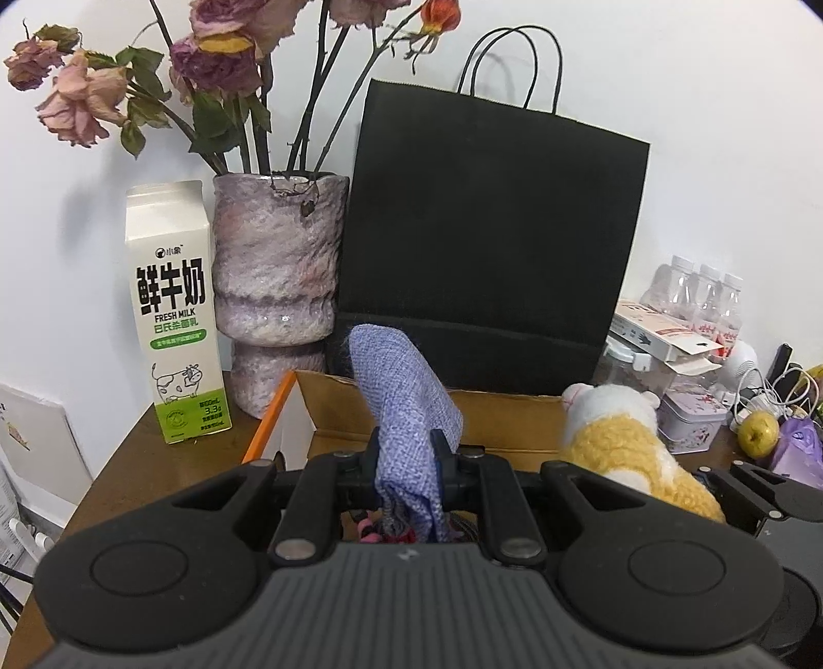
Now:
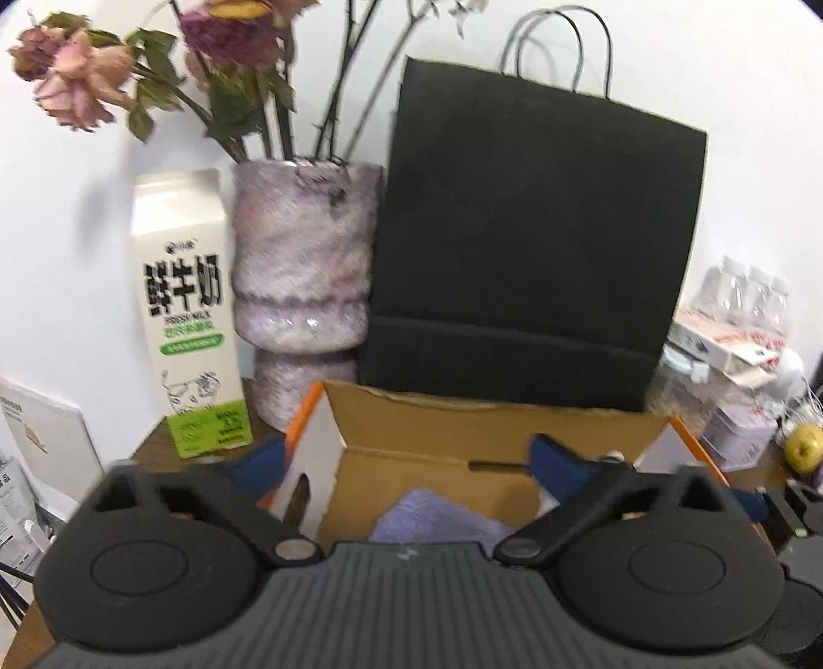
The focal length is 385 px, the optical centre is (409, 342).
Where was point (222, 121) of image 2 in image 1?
[204, 135]
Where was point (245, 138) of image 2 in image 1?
[225, 153]
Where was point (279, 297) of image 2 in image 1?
[256, 296]
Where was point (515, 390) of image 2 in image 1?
[468, 377]
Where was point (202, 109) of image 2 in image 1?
[187, 125]
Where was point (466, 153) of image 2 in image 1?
[422, 167]
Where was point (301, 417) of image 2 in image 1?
[276, 404]
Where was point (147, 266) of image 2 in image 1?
[139, 269]
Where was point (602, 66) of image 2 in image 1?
[553, 80]
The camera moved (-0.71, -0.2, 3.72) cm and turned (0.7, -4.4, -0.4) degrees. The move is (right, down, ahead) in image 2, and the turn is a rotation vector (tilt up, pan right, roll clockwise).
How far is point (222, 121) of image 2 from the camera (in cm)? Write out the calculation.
In image 1: (204, 135)
Lens distortion: too large to triangulate
Estimated depth: about 22.4 cm
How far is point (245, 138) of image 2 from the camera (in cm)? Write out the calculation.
In image 1: (225, 153)
Lens distortion: too large to triangulate
Estimated depth: about 24.9 cm
